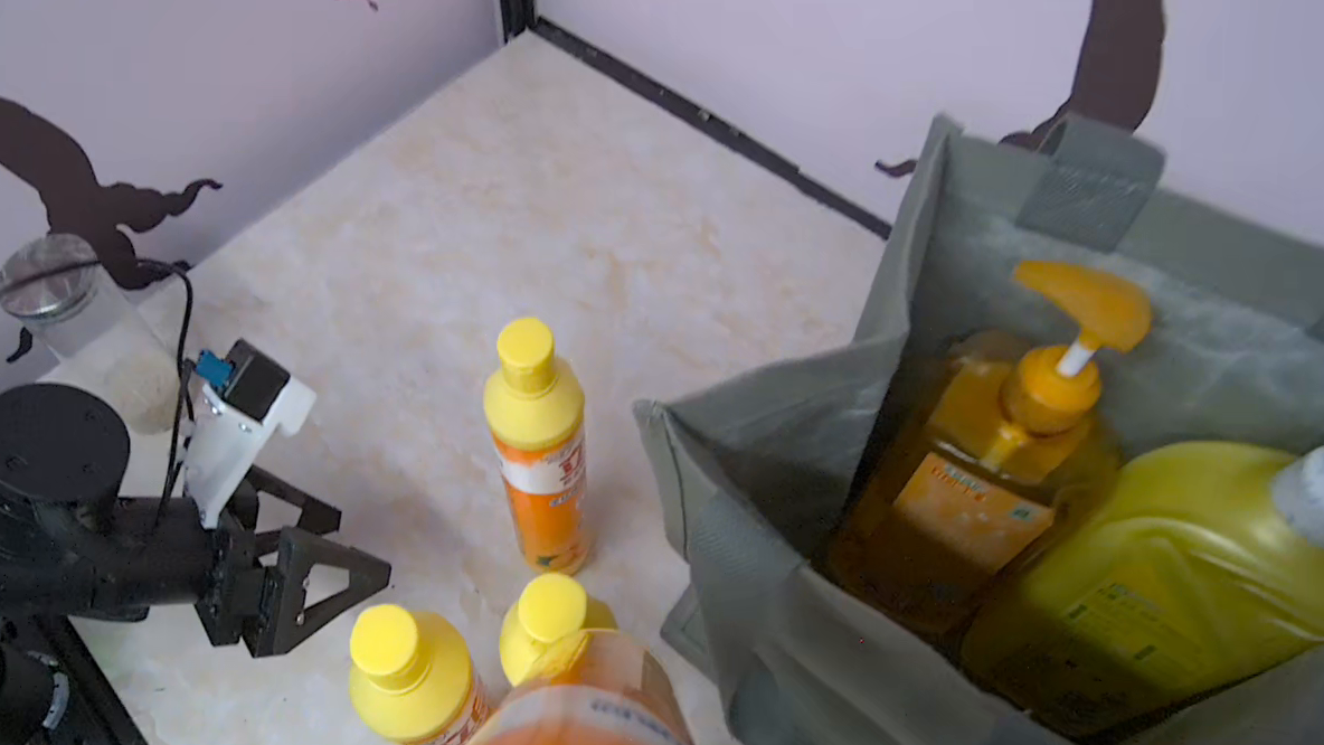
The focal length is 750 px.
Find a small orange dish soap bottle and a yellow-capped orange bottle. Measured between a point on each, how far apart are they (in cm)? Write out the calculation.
Small orange dish soap bottle: pixel (999, 467), depth ~ 37.4 cm
Yellow-capped orange bottle: pixel (529, 397), depth ~ 37.9 cm
Offset across the image ~ 23.7 cm
Depth offset = 37.9 - 37.4 = 0.5 cm
Distance = sqrt(offset across the image**2 + depth offset**2) = sqrt(23.7**2 + 0.5**2) = 23.7 cm
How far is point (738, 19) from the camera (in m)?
0.713
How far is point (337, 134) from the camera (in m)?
0.822
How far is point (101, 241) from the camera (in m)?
0.712
